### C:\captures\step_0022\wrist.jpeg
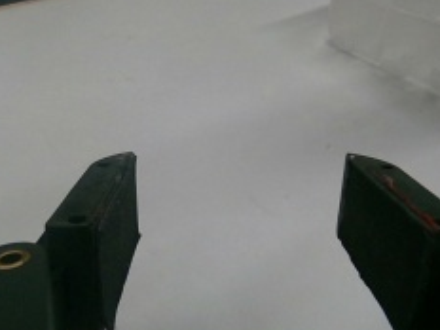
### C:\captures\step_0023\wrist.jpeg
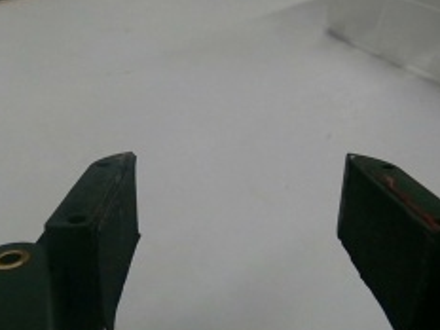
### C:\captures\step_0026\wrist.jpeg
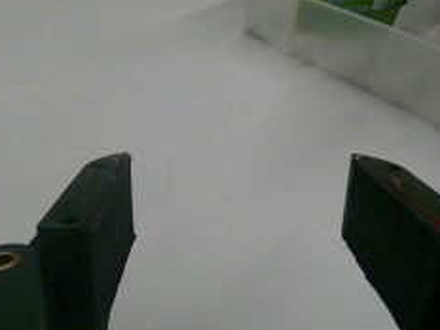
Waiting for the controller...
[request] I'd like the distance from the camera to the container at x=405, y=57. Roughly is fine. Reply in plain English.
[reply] It's about 27 cm away.
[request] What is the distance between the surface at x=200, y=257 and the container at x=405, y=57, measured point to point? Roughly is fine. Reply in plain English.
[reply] Just about 19 cm.
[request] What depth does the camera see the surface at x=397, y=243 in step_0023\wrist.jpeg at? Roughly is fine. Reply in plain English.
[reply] The surface at x=397, y=243 in step_0023\wrist.jpeg sits about 8 cm away.
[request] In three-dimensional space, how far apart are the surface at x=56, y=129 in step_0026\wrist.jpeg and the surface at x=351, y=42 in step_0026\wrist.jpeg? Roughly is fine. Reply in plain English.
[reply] It's about 21 cm.
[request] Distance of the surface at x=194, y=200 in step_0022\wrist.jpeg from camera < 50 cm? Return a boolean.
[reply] true
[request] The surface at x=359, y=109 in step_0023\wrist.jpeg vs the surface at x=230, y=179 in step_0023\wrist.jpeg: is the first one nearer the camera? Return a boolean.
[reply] false
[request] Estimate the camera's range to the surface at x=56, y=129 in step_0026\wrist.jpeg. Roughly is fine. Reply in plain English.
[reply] About 26 cm.
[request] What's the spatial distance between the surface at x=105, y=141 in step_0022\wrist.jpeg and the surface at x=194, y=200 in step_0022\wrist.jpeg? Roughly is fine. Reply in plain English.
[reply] Straight line: 7 cm.
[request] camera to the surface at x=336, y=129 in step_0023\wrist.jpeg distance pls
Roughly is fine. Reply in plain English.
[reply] Somewhere near 27 cm.
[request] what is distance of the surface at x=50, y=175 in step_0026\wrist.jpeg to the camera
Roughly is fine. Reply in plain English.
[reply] 23 cm, roughly.
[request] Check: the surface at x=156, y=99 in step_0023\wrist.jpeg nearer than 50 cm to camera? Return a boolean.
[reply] true
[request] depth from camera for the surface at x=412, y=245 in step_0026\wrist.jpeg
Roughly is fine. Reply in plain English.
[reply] 7 cm from the camera.
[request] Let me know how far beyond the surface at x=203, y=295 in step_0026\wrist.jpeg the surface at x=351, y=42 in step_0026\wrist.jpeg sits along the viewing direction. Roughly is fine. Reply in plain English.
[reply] It's 11 cm farther away.
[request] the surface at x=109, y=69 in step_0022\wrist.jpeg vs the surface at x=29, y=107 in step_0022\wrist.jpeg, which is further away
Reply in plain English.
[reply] I think the surface at x=109, y=69 in step_0022\wrist.jpeg.
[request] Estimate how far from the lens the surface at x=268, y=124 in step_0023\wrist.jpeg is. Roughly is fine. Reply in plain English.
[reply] It's roughly 27 cm from the lens.
